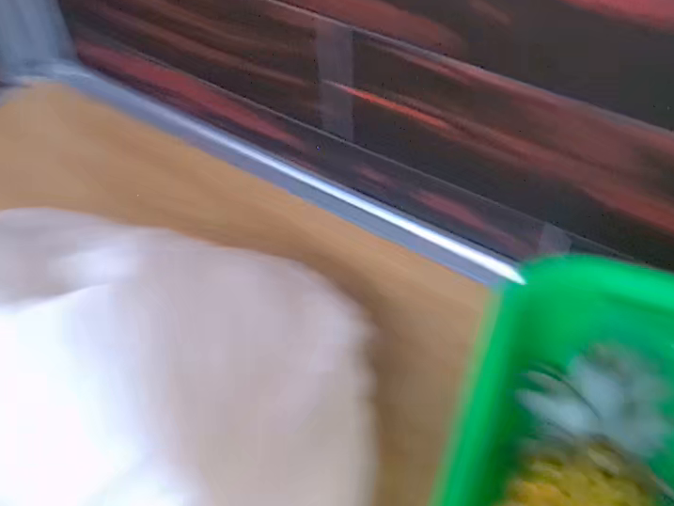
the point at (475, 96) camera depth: 0.52 m.
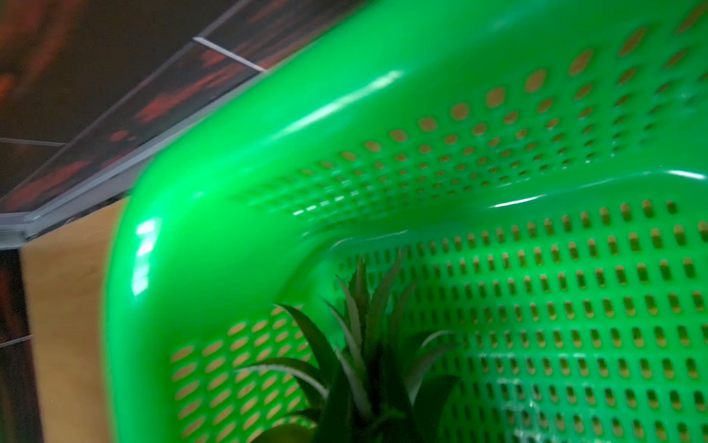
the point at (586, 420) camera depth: 0.11 m.
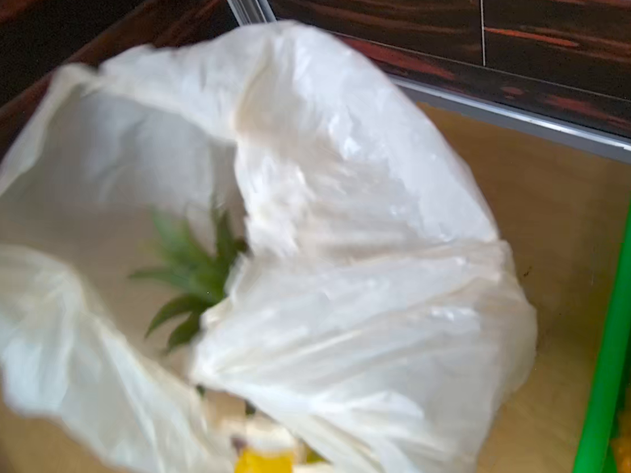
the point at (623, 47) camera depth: 0.36 m.
